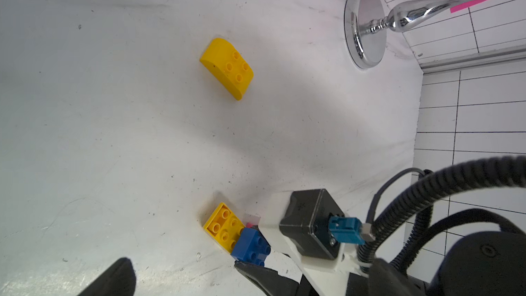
Q1. If this picture were rotated 90 degrees counterclockwise, which of the blue brick at 249,247 or the loose yellow brick at 226,68 would be further left?
A1. the loose yellow brick

Q2. Reading the image from its top edge downward, does the loose yellow brick at 226,68 come after the blue brick at 249,247?
A2. no

